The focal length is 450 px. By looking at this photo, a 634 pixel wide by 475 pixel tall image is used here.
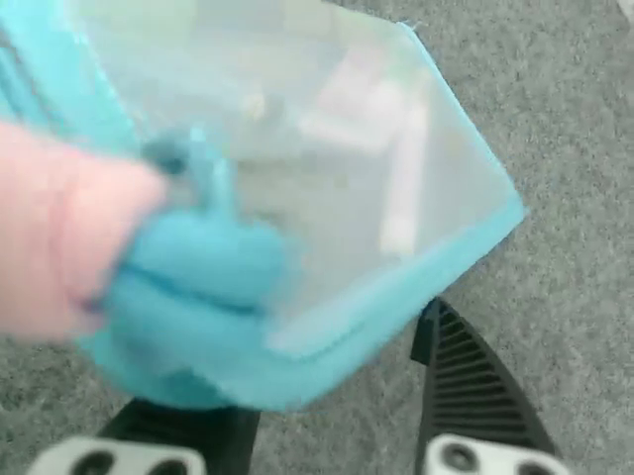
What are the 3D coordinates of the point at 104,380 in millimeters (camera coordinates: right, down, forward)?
(-102, 66, 207)

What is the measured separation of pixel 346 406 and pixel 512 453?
6.47 inches

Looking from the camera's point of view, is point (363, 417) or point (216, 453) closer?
point (216, 453)

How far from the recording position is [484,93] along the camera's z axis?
0.917 feet

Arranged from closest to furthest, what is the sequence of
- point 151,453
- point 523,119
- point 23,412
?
point 151,453 < point 23,412 < point 523,119

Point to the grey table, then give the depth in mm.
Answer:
[555,119], 291 mm

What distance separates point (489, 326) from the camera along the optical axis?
0.851 feet

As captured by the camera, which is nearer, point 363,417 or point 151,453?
point 151,453

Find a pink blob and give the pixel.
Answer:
(59, 248)

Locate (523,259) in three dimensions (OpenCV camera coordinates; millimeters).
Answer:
(120, 13, 271)

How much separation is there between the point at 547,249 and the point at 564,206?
3.2cm

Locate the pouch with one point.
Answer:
(327, 198)

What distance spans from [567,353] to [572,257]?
0.059 m

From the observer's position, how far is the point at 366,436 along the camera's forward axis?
0.763ft

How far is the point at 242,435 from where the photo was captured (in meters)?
0.087

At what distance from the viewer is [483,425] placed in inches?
3.36

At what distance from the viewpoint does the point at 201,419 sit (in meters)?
0.085

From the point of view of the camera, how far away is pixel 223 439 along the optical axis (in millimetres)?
80

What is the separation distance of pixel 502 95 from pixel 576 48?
71mm

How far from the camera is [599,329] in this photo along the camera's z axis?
278mm
